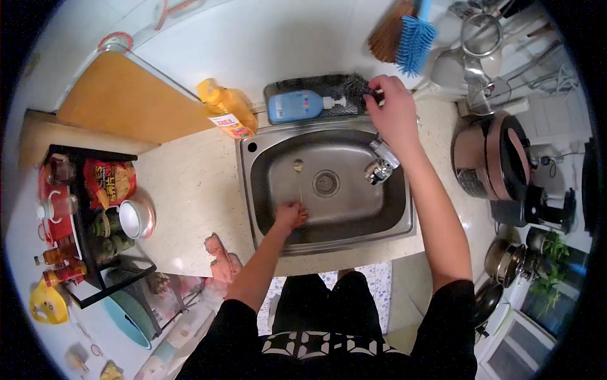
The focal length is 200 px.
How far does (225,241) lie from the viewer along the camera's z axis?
607mm

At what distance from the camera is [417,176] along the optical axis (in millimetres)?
262

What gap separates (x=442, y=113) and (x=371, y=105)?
1.597 feet

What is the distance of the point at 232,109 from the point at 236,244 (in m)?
0.415

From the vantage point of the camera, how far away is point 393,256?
1.897 feet

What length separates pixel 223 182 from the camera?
60.0 centimetres

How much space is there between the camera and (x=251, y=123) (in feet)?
1.759

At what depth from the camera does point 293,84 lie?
0.424m

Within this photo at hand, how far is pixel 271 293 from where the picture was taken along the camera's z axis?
140.3 centimetres

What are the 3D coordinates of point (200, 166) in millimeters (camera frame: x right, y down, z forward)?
(-338, -68, 615)

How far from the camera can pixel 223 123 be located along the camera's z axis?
0.447m

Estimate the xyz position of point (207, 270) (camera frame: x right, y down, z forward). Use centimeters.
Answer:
(-33.0, 30.8, 61.0)

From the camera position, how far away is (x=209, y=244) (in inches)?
23.44

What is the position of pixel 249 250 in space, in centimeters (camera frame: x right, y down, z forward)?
(-15.9, 21.1, 59.7)
